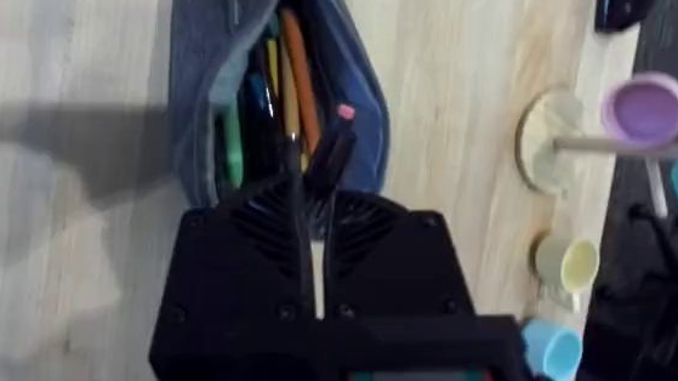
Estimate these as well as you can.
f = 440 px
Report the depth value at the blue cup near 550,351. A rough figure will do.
About 441 millimeters from the camera.
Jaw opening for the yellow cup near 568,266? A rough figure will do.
Somewhere near 63 millimeters.
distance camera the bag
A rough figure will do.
I'd estimate 269 millimeters.
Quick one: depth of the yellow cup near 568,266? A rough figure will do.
The yellow cup near 568,266 sits about 436 millimeters away.
